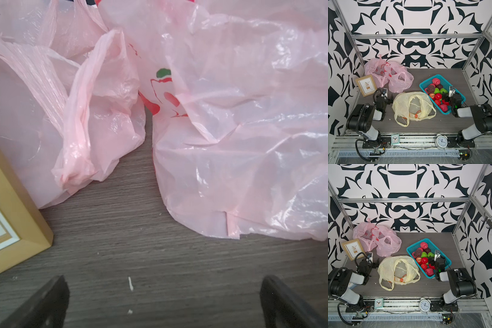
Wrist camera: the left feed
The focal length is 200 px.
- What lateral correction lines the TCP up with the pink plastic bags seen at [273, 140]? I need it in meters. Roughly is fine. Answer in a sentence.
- The lateral move that lines the hand up with the pink plastic bags seen at [273, 140] is 0.08 metres to the right.
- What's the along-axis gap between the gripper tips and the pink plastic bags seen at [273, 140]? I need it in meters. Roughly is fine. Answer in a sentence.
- The axial distance from the jaws to the pink plastic bags seen at [273, 140] is 0.07 metres.
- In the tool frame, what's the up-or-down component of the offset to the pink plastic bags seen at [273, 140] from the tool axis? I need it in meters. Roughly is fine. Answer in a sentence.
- The up/down offset of the pink plastic bags seen at [273, 140] from the tool axis, in the gripper's frame, is 0.05 metres up.
